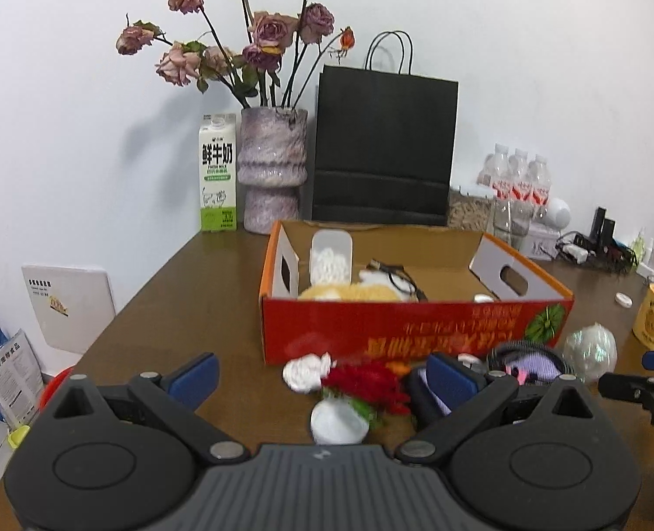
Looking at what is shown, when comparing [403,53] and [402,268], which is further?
[403,53]

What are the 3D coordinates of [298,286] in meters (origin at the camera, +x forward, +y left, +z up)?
(0.418, 0.037, -0.026)

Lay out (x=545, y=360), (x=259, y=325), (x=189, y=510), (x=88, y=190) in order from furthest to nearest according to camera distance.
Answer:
(x=88, y=190), (x=259, y=325), (x=545, y=360), (x=189, y=510)

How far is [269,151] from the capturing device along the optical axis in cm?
54.4

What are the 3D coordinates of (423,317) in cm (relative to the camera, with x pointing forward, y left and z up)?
(26.4, -8.1, -4.3)

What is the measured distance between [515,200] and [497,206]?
8.1cm

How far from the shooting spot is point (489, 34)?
1.788 feet

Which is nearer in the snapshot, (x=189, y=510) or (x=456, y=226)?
(x=189, y=510)

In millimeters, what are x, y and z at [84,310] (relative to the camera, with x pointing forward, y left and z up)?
(809, 757, -135)

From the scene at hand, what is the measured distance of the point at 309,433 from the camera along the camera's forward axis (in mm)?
214

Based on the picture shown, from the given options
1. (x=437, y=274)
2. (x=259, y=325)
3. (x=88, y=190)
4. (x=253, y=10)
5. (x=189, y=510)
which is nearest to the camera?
(x=189, y=510)

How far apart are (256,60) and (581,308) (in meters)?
0.646

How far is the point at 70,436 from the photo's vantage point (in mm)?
48

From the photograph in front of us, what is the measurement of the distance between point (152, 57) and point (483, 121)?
779mm

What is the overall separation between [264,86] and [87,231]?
638mm

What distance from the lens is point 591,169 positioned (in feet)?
2.162

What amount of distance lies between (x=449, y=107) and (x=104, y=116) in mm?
785

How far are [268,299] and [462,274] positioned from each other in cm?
36.3

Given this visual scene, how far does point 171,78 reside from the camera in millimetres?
398

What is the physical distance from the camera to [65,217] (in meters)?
0.704

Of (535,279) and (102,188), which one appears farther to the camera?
(102,188)

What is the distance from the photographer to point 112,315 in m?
0.819

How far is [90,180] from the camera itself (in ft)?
2.197
